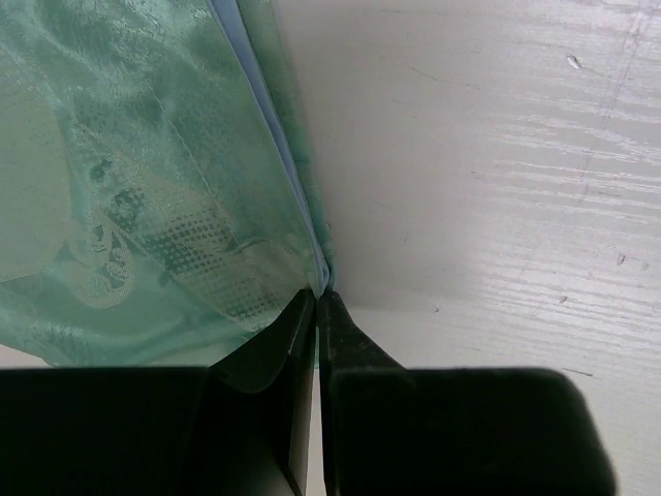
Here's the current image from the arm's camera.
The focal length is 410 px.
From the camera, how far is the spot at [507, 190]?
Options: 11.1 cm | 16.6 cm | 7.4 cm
11.1 cm
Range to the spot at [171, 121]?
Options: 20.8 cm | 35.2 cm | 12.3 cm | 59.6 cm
12.3 cm
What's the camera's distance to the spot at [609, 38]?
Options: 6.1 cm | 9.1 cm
9.1 cm
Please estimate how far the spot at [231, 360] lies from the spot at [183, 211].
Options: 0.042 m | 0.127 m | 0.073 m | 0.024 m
0.073 m
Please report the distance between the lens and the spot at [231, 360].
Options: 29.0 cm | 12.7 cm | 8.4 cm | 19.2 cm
8.4 cm
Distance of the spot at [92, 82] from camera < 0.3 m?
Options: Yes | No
Yes
